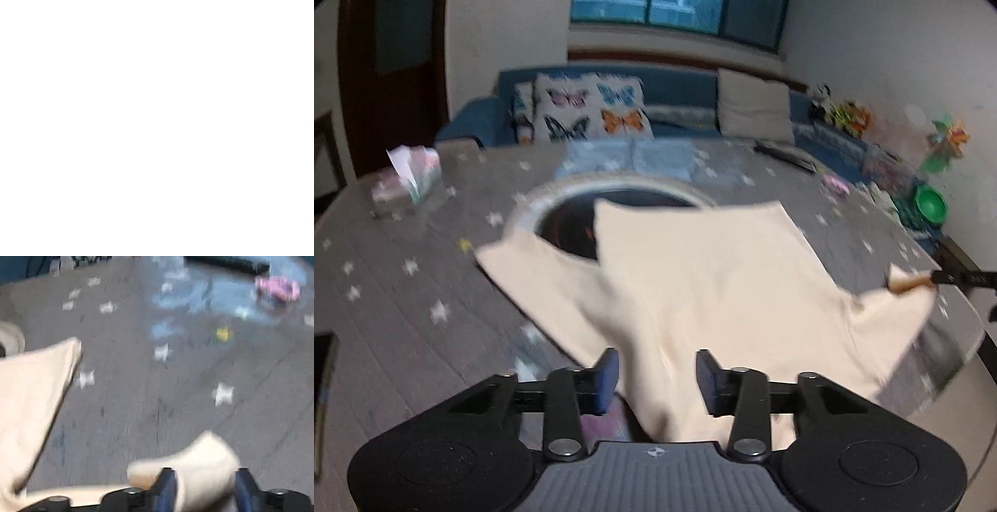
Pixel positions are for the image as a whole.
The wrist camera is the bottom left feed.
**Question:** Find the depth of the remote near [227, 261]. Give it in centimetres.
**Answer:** 55.1 centimetres, roughly.

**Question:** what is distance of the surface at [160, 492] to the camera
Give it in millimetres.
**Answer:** It's roughly 101 millimetres from the lens.

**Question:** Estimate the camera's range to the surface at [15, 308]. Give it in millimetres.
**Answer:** Estimated at 560 millimetres.

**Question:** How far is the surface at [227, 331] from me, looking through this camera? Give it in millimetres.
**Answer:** That's 397 millimetres.

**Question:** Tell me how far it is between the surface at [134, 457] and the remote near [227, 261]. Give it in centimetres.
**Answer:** Best guess: 41.2 centimetres.

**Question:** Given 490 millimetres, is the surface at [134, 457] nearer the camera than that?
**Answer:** Yep

